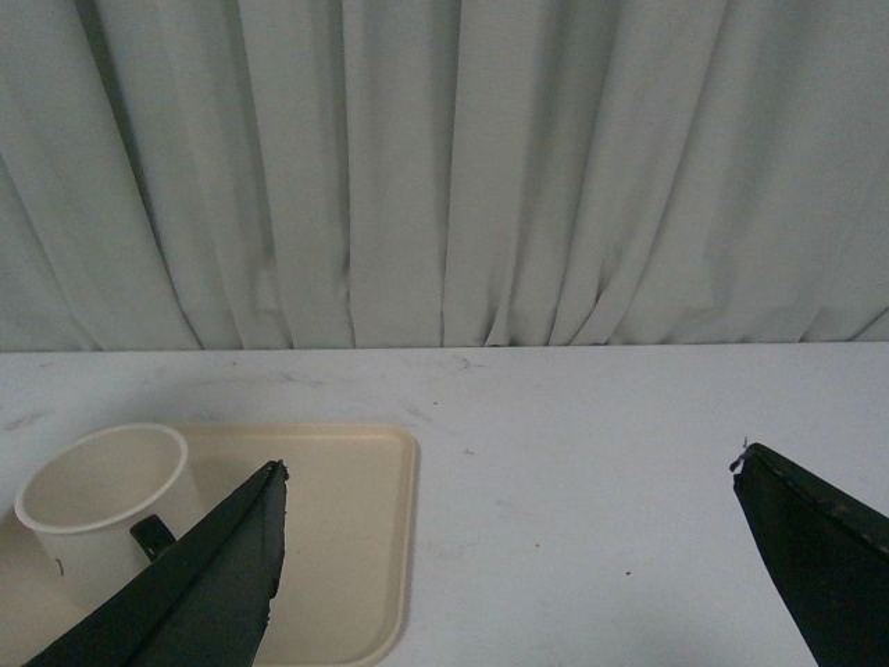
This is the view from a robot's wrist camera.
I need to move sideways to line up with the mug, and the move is 18 centimetres left.
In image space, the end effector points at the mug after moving down.
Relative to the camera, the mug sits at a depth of 32 centimetres.
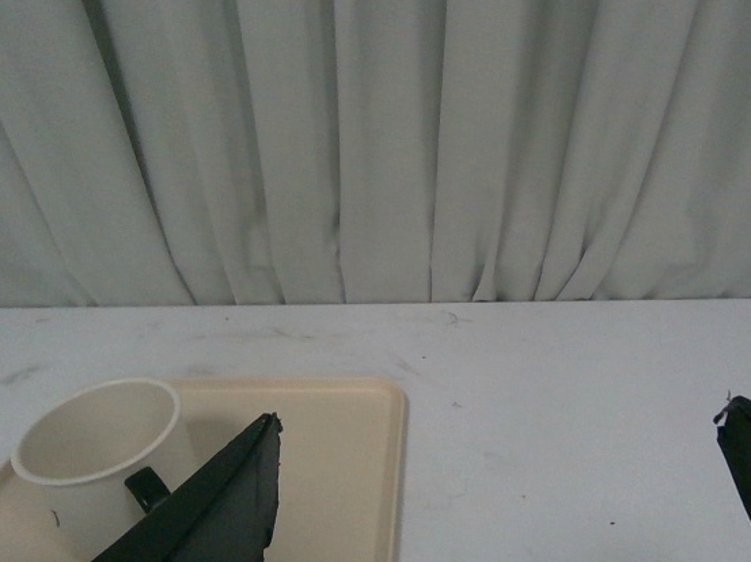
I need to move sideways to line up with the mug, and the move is 20 centimetres left.
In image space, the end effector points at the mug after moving down.
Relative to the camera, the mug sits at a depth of 31 centimetres.
